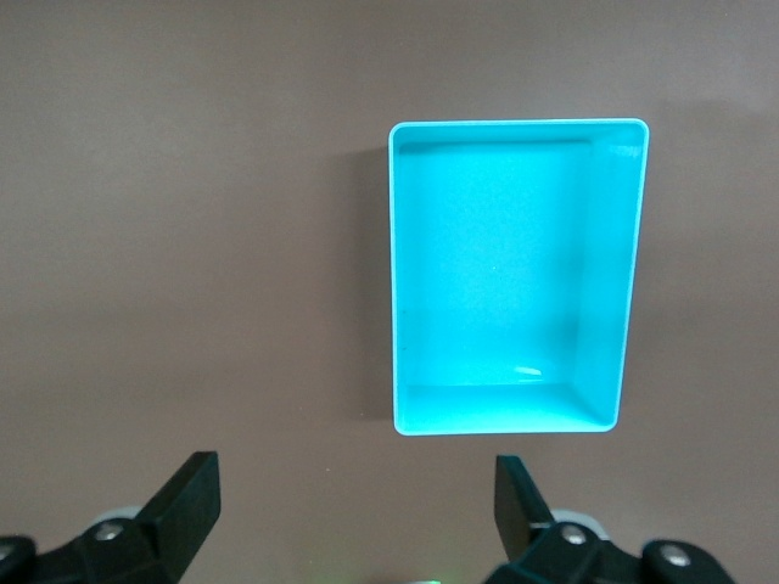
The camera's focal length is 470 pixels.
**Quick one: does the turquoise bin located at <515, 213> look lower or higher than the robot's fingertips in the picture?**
higher

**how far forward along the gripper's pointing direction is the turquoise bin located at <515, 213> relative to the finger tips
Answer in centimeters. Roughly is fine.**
approximately 39 centimeters

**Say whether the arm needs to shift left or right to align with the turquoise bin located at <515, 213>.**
right

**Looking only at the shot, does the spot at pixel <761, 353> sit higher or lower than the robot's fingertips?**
higher

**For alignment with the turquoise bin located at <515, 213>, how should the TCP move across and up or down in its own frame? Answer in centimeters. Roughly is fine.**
16 centimeters right, 11 centimeters up

